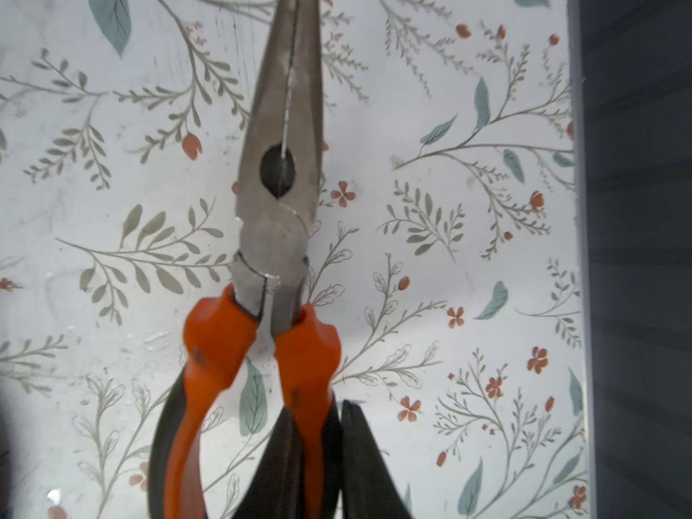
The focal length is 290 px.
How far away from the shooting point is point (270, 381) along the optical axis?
0.138m

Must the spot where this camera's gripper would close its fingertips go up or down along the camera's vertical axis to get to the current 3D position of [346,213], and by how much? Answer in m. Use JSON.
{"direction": "up", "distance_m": 0.071}

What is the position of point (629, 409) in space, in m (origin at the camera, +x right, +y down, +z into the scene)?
(0.229, 0.113, 0.257)

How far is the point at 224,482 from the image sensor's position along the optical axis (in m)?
0.131

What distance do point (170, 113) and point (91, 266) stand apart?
68mm

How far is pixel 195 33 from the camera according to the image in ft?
0.403

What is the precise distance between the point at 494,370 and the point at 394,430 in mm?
72

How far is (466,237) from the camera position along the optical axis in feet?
0.575

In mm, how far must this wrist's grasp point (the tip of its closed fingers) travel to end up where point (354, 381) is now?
59

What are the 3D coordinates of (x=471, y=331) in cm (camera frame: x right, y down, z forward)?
(7.3, 3.9, 17.8)

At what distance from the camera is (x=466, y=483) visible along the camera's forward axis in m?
0.179

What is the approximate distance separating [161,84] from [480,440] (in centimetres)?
24.2

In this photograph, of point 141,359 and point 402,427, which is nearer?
point 141,359

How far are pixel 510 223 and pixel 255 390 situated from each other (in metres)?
0.170

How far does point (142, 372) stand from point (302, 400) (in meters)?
0.093

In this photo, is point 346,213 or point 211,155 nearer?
point 211,155

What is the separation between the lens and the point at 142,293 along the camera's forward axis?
0.387 feet

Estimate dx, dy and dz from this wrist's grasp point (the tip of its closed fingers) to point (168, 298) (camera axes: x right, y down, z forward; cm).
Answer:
(-7.1, -3.3, 2.6)

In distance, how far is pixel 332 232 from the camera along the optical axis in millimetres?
147

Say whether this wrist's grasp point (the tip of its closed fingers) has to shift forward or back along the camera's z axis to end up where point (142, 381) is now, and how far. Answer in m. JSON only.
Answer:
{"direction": "forward", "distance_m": 0.023}

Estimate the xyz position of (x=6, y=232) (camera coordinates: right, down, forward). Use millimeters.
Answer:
(-130, -9, 101)

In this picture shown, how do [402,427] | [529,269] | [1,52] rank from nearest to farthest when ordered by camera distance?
[1,52]
[402,427]
[529,269]

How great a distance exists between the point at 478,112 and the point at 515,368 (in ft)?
0.480

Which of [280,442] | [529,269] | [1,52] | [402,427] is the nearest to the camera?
[280,442]

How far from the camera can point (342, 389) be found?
0.496 feet

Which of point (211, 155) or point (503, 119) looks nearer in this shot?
point (211, 155)

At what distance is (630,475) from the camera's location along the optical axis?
10.37 inches
